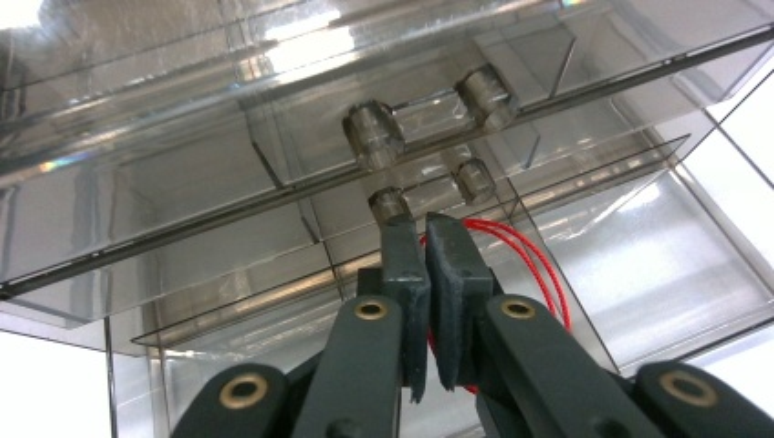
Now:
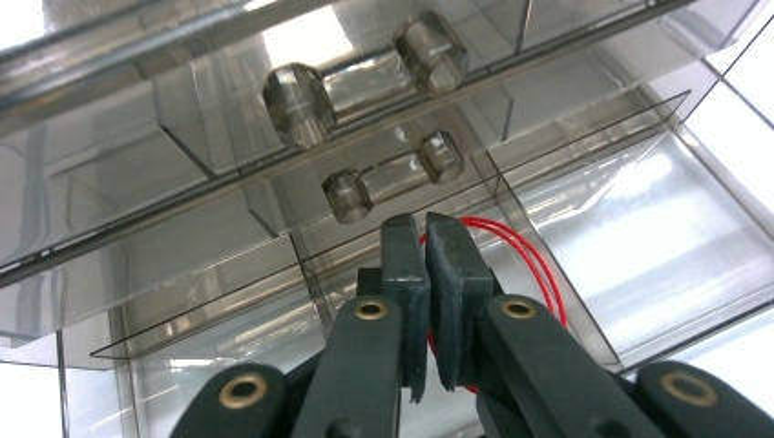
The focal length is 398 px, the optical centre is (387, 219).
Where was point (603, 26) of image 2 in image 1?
[623, 79]
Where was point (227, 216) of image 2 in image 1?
[281, 221]
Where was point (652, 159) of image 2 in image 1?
[651, 192]
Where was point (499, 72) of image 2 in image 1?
[532, 112]
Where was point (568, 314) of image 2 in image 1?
[574, 327]
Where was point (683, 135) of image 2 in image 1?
[680, 173]
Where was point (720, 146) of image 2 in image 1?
[713, 185]
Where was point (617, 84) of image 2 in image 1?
[628, 127]
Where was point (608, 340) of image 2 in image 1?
[610, 353]
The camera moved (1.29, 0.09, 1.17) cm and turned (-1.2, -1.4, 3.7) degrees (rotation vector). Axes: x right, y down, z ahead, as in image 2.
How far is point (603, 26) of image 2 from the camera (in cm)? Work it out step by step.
Same point in image 1: (623, 79)
Lens distortion: small
With the camera's turn undone = (623, 79) rotated by (1.2, 1.4, -3.7) degrees = (628, 52)
Parallax in y = 52 - 26 = 26 px
Pixels from centre = 52 - 219 = -167 px
Depth = (focal length · move down - pixels from centre · move ahead) / parallax = (398 · 0.09 - (-167) · 1.17) / 26 = (35.82 - (-195.39)) / 26 = 231.21 / 26 = 8.9 cm
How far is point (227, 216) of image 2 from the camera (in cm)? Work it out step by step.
Same point in image 1: (281, 221)
Lens distortion: small
With the camera's turn undone = (281, 221) rotated by (1.2, 1.4, -3.7) degrees = (291, 219)
Parallax in x = 291 - 227 = 64 px
Pixels from centre = 291 - 387 = -96 px
Depth = (focal length · move right - pixels from centre · move ahead) / parallax = (398 · 1.29 - (-96) · 1.17) / 64 = (513.42 - (-112.32)) / 64 = 625.74 / 64 = 9.8 cm
